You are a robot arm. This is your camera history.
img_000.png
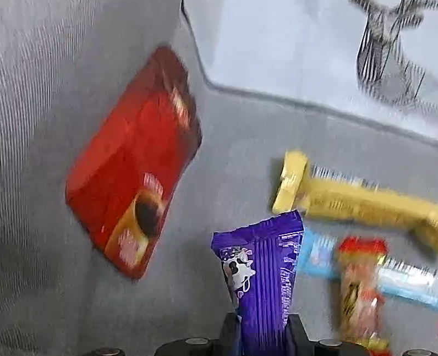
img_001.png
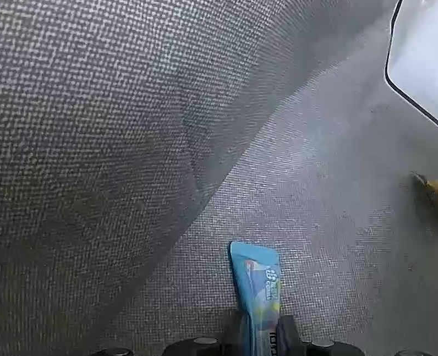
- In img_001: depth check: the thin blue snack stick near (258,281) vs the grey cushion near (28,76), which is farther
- It would be the thin blue snack stick.
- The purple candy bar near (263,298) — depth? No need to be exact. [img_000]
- 14 cm, roughly.
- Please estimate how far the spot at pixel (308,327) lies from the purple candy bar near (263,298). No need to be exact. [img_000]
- 8 cm or so.
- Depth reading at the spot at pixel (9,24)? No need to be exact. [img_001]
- 7 cm or so.
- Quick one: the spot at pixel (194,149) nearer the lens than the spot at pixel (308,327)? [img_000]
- nope
